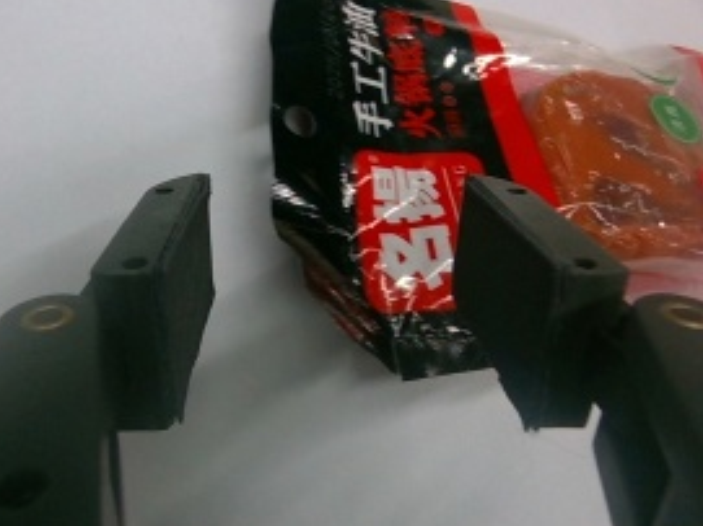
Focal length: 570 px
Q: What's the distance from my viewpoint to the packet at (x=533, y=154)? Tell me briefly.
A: The camera is 0.147 m from the packet at (x=533, y=154).
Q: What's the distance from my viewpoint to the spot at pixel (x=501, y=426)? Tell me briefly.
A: The camera is 0.137 m from the spot at pixel (x=501, y=426).
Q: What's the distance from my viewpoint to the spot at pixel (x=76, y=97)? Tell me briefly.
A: The camera is 0.127 m from the spot at pixel (x=76, y=97).
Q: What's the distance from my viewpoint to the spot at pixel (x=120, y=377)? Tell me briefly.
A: The camera is 0.074 m from the spot at pixel (x=120, y=377).
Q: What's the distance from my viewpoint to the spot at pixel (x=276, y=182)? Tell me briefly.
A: The camera is 0.123 m from the spot at pixel (x=276, y=182).
